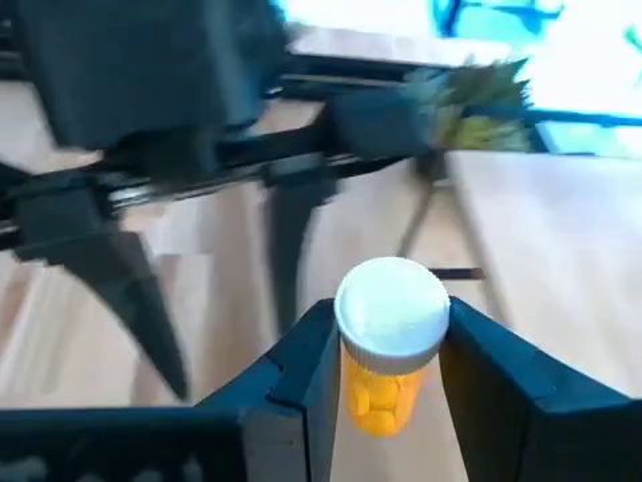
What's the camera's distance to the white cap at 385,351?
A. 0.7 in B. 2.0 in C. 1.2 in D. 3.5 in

D

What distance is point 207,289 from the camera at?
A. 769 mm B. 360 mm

B

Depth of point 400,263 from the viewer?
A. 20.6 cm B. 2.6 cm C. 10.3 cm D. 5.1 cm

C

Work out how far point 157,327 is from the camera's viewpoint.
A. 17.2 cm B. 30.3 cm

A

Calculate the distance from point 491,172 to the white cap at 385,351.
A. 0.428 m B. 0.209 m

B

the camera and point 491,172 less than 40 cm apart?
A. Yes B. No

A

